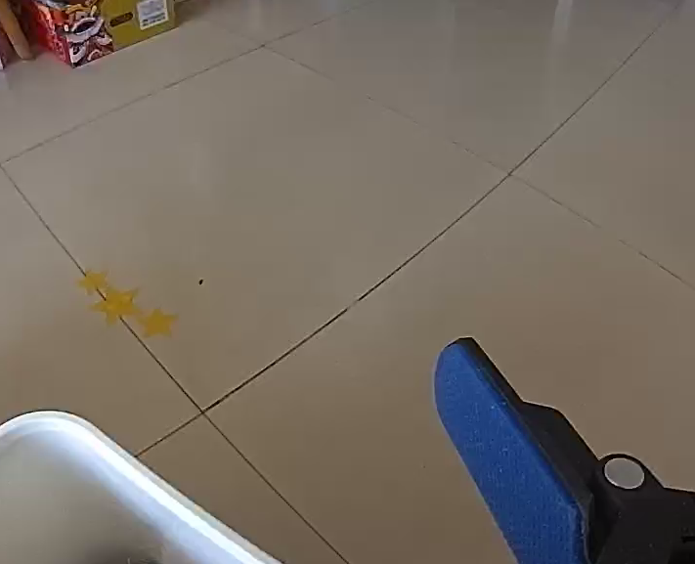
Q1. Which is the more distant of the surface at (x=81, y=315) and the surface at (x=191, y=159)?
(A) the surface at (x=81, y=315) (B) the surface at (x=191, y=159)
A1. (B) the surface at (x=191, y=159)

Q2. Which is the more distant of the surface at (x=608, y=18) and the surface at (x=185, y=273)?
(A) the surface at (x=608, y=18) (B) the surface at (x=185, y=273)
A2. (A) the surface at (x=608, y=18)

Q3. Which is the more distant of the surface at (x=545, y=203) and the surface at (x=244, y=388)?
(A) the surface at (x=244, y=388) (B) the surface at (x=545, y=203)
A3. (B) the surface at (x=545, y=203)

